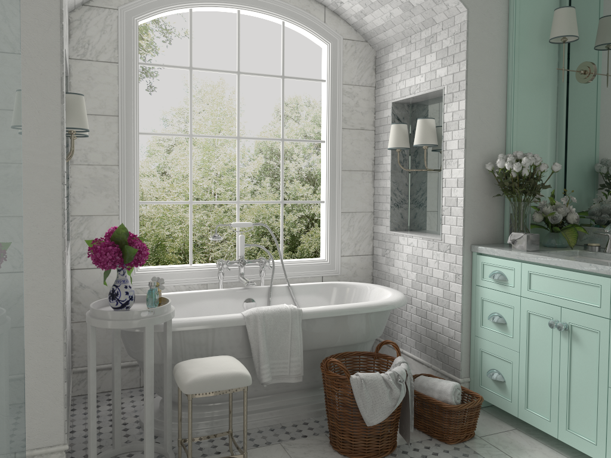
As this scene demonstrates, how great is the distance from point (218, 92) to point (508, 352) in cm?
720

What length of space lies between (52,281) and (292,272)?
7.07ft

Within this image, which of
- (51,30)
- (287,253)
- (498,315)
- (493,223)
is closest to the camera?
(51,30)

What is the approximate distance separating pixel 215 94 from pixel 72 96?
647 centimetres

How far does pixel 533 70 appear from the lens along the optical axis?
3.75 m

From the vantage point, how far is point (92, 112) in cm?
381

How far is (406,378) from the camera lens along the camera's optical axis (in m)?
3.02

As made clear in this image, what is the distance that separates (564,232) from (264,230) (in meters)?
6.75

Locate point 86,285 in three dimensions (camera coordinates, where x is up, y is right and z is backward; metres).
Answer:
(-0.57, -1.59, -3.84)

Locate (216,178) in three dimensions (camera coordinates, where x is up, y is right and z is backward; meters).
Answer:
(0.51, -1.58, -9.34)

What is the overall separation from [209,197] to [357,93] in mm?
5204

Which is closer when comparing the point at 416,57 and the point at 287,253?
the point at 416,57

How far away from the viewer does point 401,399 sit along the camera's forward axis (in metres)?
2.87

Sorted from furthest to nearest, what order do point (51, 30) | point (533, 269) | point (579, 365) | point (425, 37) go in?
1. point (425, 37)
2. point (533, 269)
3. point (579, 365)
4. point (51, 30)

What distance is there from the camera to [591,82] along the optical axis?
3.61 meters

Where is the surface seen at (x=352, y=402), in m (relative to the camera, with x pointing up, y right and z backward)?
(-1.09, 0.26, -2.94)

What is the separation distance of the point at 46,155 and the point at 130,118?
135 centimetres

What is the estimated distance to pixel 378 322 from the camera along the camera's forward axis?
12.0 ft

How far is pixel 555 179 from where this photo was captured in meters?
3.87

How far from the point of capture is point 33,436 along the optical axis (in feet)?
8.67

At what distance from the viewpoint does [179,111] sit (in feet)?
29.7

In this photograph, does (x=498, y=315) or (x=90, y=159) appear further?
(x=90, y=159)
